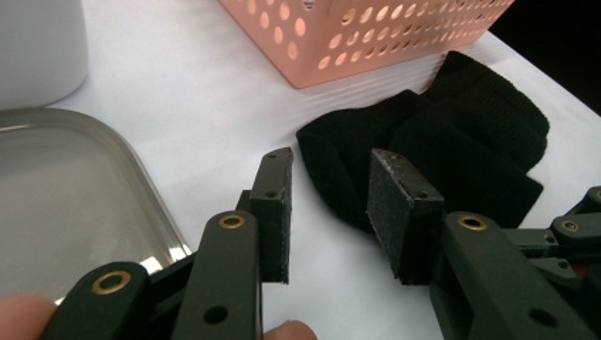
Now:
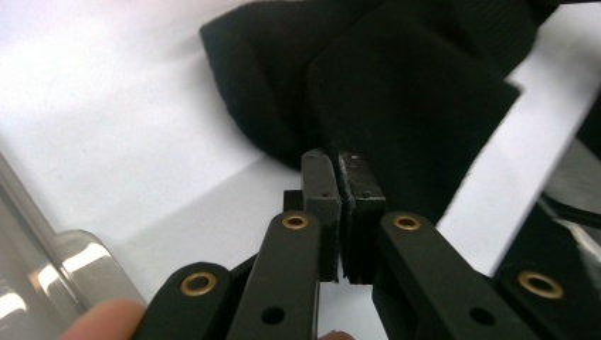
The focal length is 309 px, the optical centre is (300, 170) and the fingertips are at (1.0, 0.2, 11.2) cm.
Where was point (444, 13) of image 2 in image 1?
[472, 122]
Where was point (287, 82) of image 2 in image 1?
[360, 170]
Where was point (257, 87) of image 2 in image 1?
[339, 174]
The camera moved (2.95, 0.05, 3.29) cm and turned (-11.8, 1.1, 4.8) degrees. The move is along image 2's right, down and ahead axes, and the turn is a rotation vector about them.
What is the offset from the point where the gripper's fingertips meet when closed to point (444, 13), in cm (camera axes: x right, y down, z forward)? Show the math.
Match in image 1: (472, 122)
Lens distortion: small
Corrected for the turn = (472, 122) rotated by (11.8, -1.1, -4.8) degrees = (467, 40)
Disparity in y = 40 - 13 = 27 px
Pixels from centre = 40 - 170 = -130 px
Depth = (focal length * move down - pixels from centre * move ahead) / disparity = (309 * 0.05 - (-130) * 3.29) / 27 = (15.45 - (-427.7)) / 27 = 443.15 / 27 = 16.4 cm
Right of the camera = (x - centre x) * depth / focal length = (444 - 300) * 16.4 / 309 = 7.6 cm
Down from the camera = (y - centre y) * depth / focal length = (13 - 170) * 16.4 / 309 = -8.3 cm
Offset = (right, down, depth) - fingertips = (7.6, -8.3, 16.4) - (1.0, 0.2, 11.2) = (6.6, -8.5, 5.2) cm
Between the fingers? no
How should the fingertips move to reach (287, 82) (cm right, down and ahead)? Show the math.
Match in image 1: (360, 170)
Lens distortion: small
Corrected for the turn = (360, 170) rotated by (11.8, -1.1, -4.8) degrees = (352, 101)
Disparity in x = 352 - 287 = 65 px
Pixels from centre = 352 - 300 = 52 px
Depth = (focal length * move right - pixels from centre * move ahead) / disparity = (309 * 2.95 - 52 * 3.29) / 65 = (911.55 - 171.08) / 65 = 740.47 / 65 = 11.4 cm
Right of the camera = (x - centre x) * depth / focal length = (287 - 300) * 11.4 / 309 = -0.5 cm
Down from the camera = (y - centre y) * depth / focal length = (82 - 170) * 11.4 / 309 = -3.2 cm
Offset = (right, down, depth) - fingertips = (-0.5, -3.2, 11.4) - (1.0, 0.2, 11.2) = (-1.5, -3.4, 0.2) cm
Between the fingers? no
